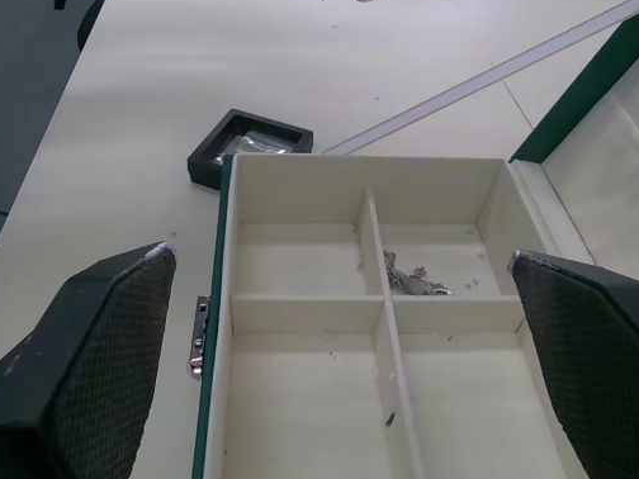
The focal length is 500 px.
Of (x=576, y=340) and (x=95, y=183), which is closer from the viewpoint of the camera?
(x=576, y=340)

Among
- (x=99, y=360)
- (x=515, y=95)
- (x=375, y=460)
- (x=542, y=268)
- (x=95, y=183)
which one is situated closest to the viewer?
(x=99, y=360)

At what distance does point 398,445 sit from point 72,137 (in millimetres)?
309

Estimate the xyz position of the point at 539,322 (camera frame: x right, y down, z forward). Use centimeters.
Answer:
(4.1, 1.5, 9.3)

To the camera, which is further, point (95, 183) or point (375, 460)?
point (95, 183)

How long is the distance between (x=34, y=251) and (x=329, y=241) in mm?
177

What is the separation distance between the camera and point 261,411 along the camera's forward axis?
0.778 ft

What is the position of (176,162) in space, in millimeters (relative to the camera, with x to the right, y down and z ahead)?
(-103, -55, 352)

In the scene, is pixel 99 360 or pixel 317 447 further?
pixel 317 447

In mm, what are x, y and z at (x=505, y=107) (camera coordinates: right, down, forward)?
(162, -116, 432)

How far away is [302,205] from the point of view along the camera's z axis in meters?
0.299

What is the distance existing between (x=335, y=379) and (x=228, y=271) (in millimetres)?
78

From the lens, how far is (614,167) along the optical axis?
0.801ft

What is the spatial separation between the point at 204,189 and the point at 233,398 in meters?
0.151

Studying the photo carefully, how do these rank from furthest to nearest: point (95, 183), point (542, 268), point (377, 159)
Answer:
point (95, 183) > point (377, 159) > point (542, 268)

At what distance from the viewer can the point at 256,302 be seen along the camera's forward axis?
23.9cm

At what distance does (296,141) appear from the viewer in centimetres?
36.4

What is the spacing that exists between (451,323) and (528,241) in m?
0.061

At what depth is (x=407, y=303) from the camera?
24.7 centimetres

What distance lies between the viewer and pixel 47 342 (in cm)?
6.2

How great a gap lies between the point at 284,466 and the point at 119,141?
0.260 m

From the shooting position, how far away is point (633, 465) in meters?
0.071

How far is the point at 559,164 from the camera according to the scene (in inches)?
10.98
